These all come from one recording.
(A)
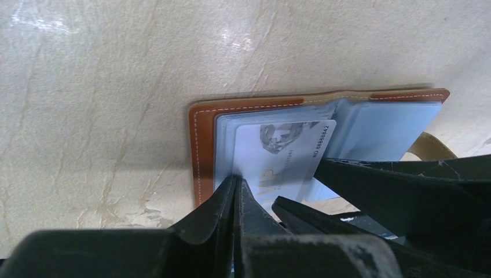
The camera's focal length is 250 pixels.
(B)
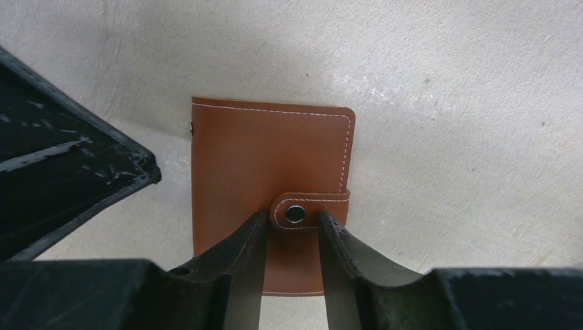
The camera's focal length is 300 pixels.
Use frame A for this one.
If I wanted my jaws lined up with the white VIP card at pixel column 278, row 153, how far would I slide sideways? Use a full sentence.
The TCP must translate sideways to align with the white VIP card at pixel column 278, row 153, by 2.4 centimeters right.
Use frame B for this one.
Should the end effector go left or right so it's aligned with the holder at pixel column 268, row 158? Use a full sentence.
Measured against the claw, the holder at pixel column 268, row 158 lies left.
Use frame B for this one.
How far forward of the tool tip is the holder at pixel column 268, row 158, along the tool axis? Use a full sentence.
Along the gripper's pointing direction, the holder at pixel column 268, row 158 lies ahead of the fingertips by 1.8 centimeters.
